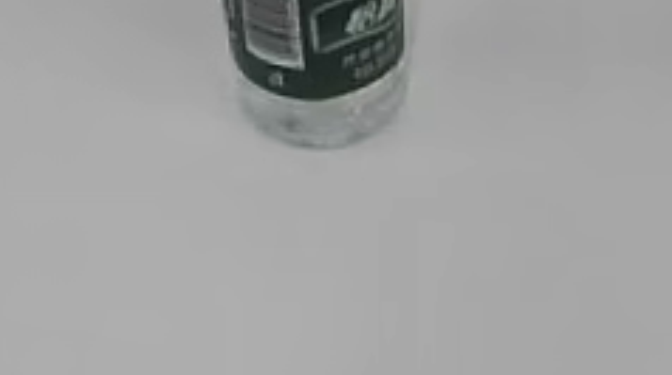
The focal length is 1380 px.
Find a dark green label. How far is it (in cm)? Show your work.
Location: (317, 29)
Edges: (227, 7), (402, 7)
Size in the image = 402 - 227 = 175 px
Actual size ≈ 5.7 cm
Distance from the camera = focal length · actual size / size in the image = 1380 · 5.7 / 175 = 44.9 cm
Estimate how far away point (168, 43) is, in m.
0.517
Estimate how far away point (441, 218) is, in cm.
46.2
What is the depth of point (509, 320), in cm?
43.6
